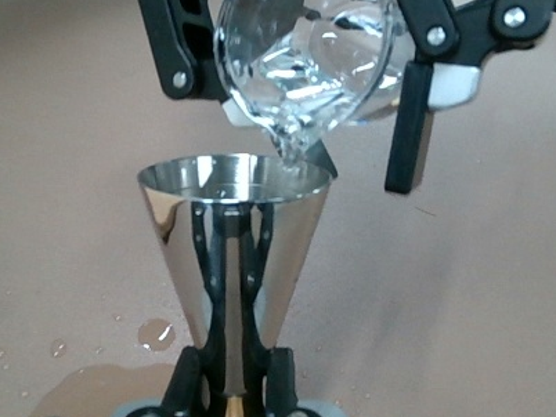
Between the surface at 253,363 and the surface at 310,24, which is at greater depth?
surface at 310,24

Between the surface at 260,147 and the surface at 335,292, which is at greater depth?
surface at 260,147

Between the surface at 328,228 and the surface at 434,376, which is at greater depth?
surface at 328,228

how far is it the surface at 434,376 to the surface at 260,147
Give it in centimetres.
20

